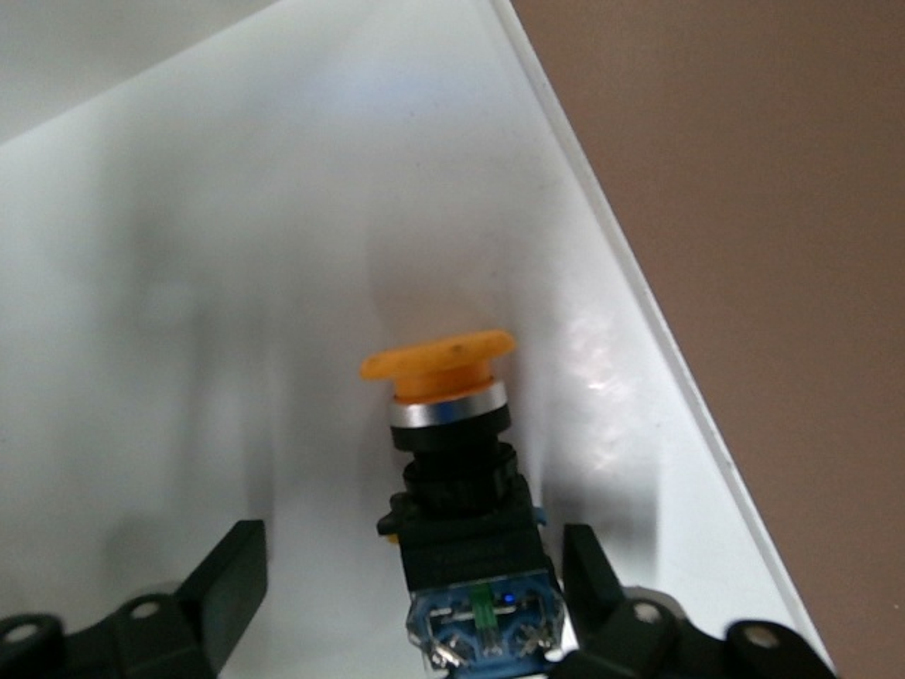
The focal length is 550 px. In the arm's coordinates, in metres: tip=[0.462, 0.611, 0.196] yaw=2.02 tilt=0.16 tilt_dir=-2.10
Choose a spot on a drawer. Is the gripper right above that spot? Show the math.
Drawer: at (214, 285)
Where the gripper would land: (420, 540)
Gap right in the picture ≈ -0.058 m
Gap up in the picture ≈ 0.077 m
Picture right, in the arm's axes = (cos(yaw), sin(yaw)) = (cos(2.02), sin(2.02)) = (-0.434, 0.901)
Picture up, in the arm's axes = (-sin(yaw), cos(yaw)) = (-0.901, -0.434)
Move = gap right · picture right + gap up · picture up = -0.058 · (-0.434, 0.901) + 0.077 · (-0.901, -0.434) = (-0.044, -0.086) m
Goal = tip + move = (0.462, 0.611) + (-0.044, -0.086) = (0.418, 0.525) m
Distance to move = √((-0.044)² + (-0.086)²) = 0.097 m
Lined up (within 0.02 m)? 0.097 ≥ 0.02, so no
